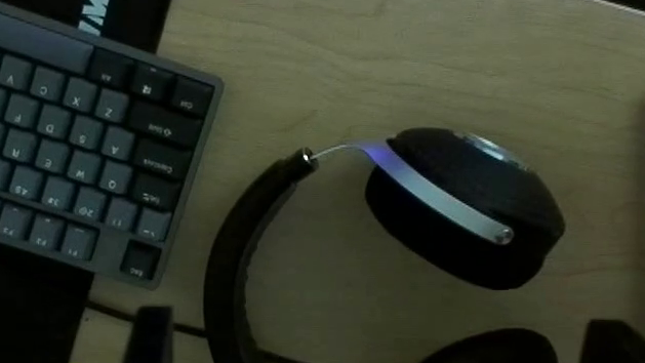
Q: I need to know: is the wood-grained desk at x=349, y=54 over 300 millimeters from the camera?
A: yep
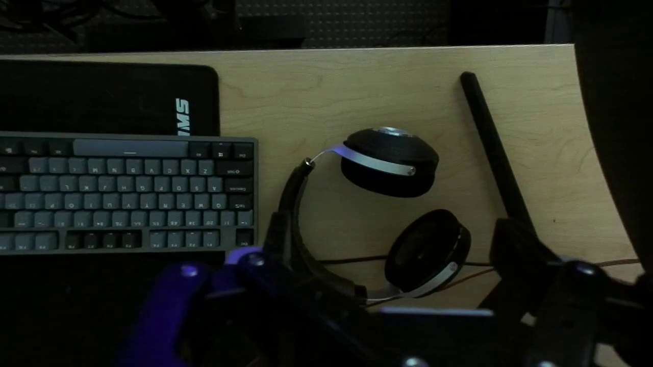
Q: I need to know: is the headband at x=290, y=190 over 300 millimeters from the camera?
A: yep
